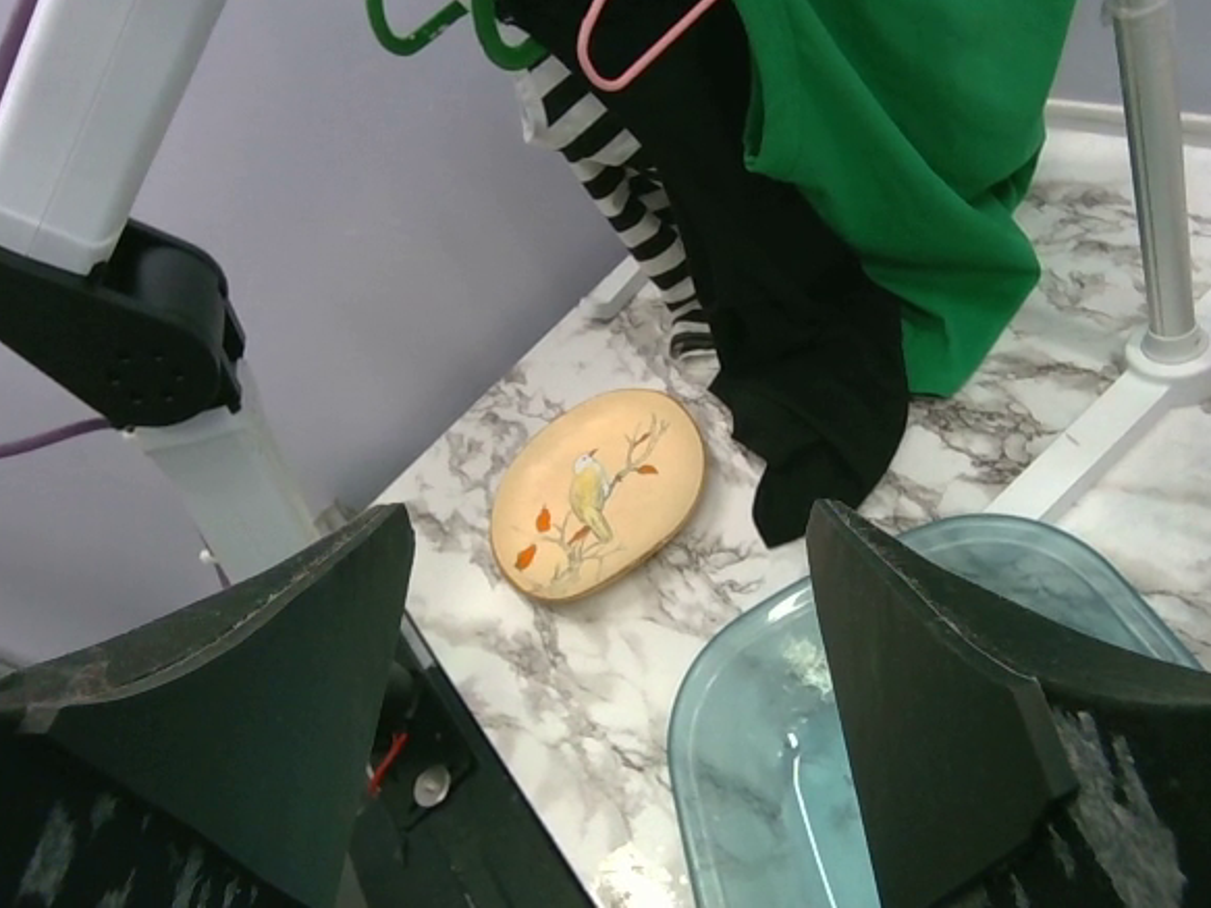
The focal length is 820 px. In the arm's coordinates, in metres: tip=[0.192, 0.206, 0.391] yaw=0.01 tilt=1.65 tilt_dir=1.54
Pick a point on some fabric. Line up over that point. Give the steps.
Fabric: at (908, 34)
Where the gripper would land: below the image
Gap right in the image ≈ 0.126 m
Gap up in the image ≈ 0.408 m
Image right, in the arm's axes = (cos(yaw), sin(yaw)) = (cos(0.01), sin(0.01)) = (1.000, 0.010)
Image up, in the arm's axes = (-sin(yaw), cos(yaw)) = (-0.010, 1.000)
Move = gap right · image right + gap up · image up = 0.126 · (1.000, 0.010) + 0.408 · (-0.010, 1.000) = (0.122, 0.409) m
Target = tip + move = (0.192, 0.206) + (0.122, 0.409) = (0.314, 0.615) m
Distance to move = √(0.122² + 0.409²) = 0.427 m
Already lined up (within 0.02 m)? 0.427 ≥ 0.02, so no
